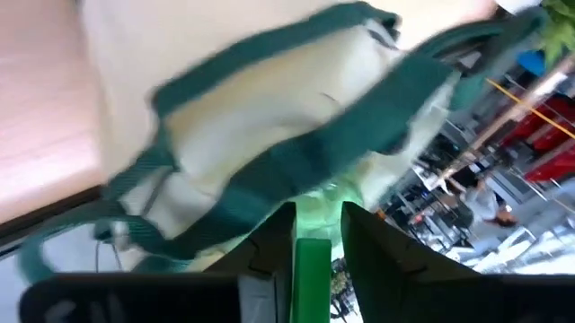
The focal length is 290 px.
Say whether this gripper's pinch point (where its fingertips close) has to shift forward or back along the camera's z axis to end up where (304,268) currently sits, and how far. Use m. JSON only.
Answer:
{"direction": "back", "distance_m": 0.024}

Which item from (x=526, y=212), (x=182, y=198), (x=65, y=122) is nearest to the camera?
(x=182, y=198)

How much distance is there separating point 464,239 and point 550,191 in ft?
4.455

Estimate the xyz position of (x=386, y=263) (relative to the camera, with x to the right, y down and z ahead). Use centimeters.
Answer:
(2.3, 2.3, 6.6)

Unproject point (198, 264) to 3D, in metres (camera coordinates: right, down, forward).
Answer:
(-0.036, 0.040, 0.115)

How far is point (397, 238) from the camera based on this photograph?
0.074 metres

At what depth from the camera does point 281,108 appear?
4.07 inches

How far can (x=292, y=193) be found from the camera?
104 millimetres

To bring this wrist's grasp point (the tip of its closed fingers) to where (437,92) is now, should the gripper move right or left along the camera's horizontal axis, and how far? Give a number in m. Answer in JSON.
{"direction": "right", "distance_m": 0.047}

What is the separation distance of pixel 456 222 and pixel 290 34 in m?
5.639

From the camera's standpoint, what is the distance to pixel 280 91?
10.2 centimetres

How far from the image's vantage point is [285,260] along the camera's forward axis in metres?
0.070

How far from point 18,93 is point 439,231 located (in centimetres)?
585.4

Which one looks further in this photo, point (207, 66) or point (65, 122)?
point (65, 122)

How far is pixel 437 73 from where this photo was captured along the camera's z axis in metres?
0.114

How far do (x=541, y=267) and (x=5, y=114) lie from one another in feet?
18.676

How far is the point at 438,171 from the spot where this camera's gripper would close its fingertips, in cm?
292.8

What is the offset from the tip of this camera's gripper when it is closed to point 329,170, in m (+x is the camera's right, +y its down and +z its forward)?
(0.004, -0.016, -0.004)

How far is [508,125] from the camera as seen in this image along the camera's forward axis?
2.042 metres

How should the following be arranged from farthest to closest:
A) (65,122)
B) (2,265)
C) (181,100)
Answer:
(2,265), (65,122), (181,100)

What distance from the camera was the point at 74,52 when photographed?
0.165 meters

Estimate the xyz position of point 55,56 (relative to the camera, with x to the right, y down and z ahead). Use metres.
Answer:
(-0.131, -0.060, 0.162)

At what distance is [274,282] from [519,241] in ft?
18.258

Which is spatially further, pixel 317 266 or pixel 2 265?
pixel 2 265

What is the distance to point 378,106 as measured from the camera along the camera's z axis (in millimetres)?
109

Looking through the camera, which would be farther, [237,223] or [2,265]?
[2,265]
